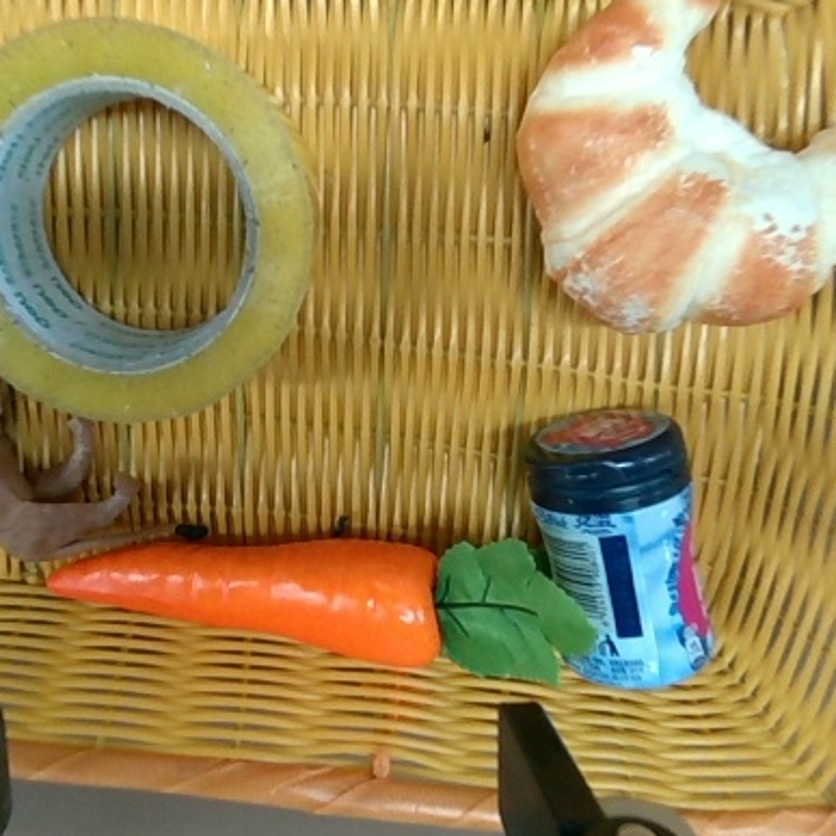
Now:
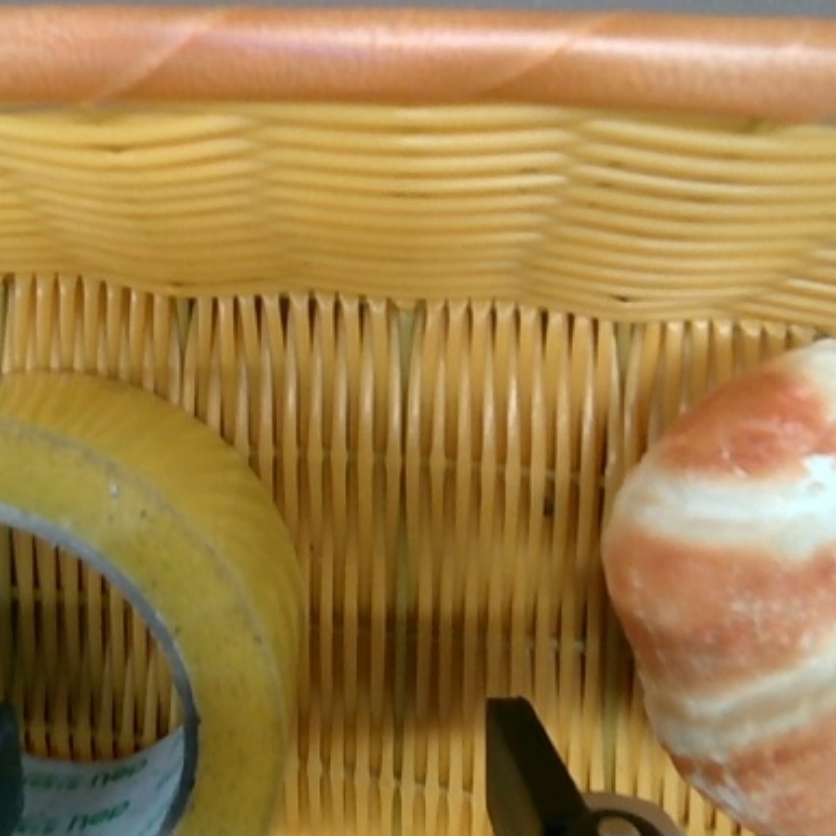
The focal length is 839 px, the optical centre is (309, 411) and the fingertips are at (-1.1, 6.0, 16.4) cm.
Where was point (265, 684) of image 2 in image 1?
[299, 201]
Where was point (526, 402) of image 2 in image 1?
[472, 57]
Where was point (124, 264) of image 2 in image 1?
out of view
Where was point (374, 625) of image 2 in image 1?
[368, 227]
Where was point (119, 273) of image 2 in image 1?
out of view
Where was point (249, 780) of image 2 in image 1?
[288, 263]
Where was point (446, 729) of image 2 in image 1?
[416, 302]
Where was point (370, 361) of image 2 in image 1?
[367, 29]
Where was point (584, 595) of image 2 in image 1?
[510, 202]
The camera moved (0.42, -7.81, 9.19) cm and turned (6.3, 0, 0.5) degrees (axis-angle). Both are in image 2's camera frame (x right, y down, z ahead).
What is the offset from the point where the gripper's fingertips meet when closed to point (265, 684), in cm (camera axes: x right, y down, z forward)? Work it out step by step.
Same point in image 1: (299, 201)
Lens distortion: small
Corrected for the turn = (299, 201) rotated by (-6.3, 0, -0.5) degrees = (298, 297)
Shift in y = 297 - 684 = -387 px
Pixels from centre = 297 - 411 = -114 px
Depth = (focal length * move down - pixels from centre * move ahead) / shift = (839 * (-7.81) - (-114) * 9.19) / (-387) = (-6552.59 - (-1047.66)) / (-387) = -5504.93 / (-387) = 14.2 cm
Right of the camera = (x - centre x) * depth / focal length = (265 - 309) * 14.2 / 839 = -0.7 cm
Down from the camera = (y - centre y) * depth / focal length = (684 - 411) * 14.2 / 839 = 4.6 cm
Offset = (right, down, depth) - fingertips = (-0.7, 4.6, 14.2) - (-1.1, 6.0, 16.4) = (0.4, -1.4, -2.2) cm
Between the fingers? maybe
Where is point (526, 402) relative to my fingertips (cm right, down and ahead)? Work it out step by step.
Same point in image 1: (472, 57)
Lens distortion: small
Corrected for the turn = (472, 57) rotated by (-6.3, 0, -0.5) degrees = (463, 160)
Shift in y = 160 - 402 = -242 px
Pixels from centre = 160 - 411 = -251 px
Depth = (focal length * move down - pixels from centre * move ahead) / shift = (839 * (-7.81) - (-251) * 9.19) / (-242) = (-6552.59 - (-2306.69)) / (-242) = -4245.9 / (-242) = 17.5 cm
Right of the camera = (x - centre x) * depth / focal length = (526 - 309) * 17.5 / 839 = 4.5 cm
Down from the camera = (y - centre y) * depth / focal length = (402 - 411) * 17.5 / 839 = -0.2 cm
Offset = (right, down, depth) - fingertips = (4.5, -0.2, 17.5) - (-1.1, 6.0, 16.4) = (5.6, -6.2, 1.1) cm
Between the fingers? no
